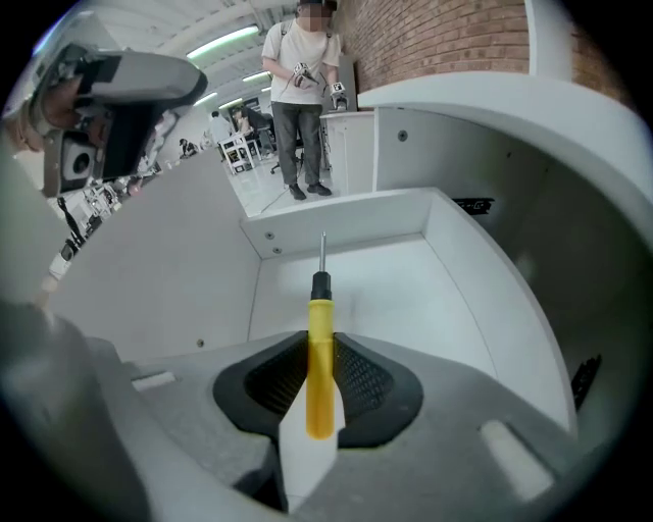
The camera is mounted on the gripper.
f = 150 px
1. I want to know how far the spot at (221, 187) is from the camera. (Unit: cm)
Close to 16.9cm.
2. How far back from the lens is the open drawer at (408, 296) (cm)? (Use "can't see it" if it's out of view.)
About 18.0cm from the camera.
